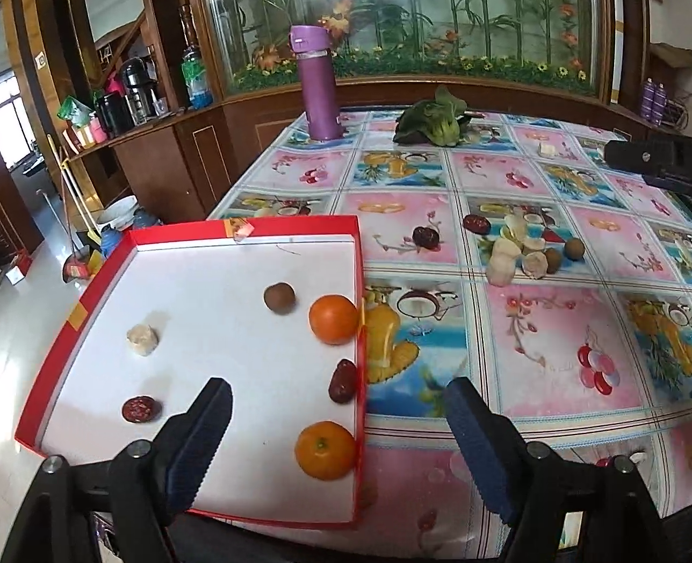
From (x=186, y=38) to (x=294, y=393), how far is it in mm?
1773

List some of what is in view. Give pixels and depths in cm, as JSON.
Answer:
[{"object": "shallow red-rimmed white cardboard tray", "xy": [72, 319], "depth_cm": 22.5}, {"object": "bench", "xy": [556, 329], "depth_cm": 22.3}]

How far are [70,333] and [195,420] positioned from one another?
0.250 m

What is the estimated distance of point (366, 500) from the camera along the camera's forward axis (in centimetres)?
15.3

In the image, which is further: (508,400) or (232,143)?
(232,143)

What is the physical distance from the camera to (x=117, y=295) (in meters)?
0.279

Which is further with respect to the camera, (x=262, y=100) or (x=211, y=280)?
(x=262, y=100)

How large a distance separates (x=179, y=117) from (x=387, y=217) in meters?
1.352

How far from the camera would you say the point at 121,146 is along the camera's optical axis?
1263 mm

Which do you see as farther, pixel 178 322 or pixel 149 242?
pixel 149 242

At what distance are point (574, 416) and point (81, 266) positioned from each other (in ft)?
7.853

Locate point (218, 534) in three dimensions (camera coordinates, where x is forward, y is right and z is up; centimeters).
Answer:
(13.5, -7.1, -14.2)

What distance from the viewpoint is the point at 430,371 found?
0.700ft

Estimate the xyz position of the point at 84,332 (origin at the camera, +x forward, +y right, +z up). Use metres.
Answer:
(0.238, -0.247, -0.045)

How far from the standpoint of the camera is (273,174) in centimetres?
46.5

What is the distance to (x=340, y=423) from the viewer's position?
0.184 metres

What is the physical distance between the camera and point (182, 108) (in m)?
1.275

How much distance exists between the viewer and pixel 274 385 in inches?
8.14
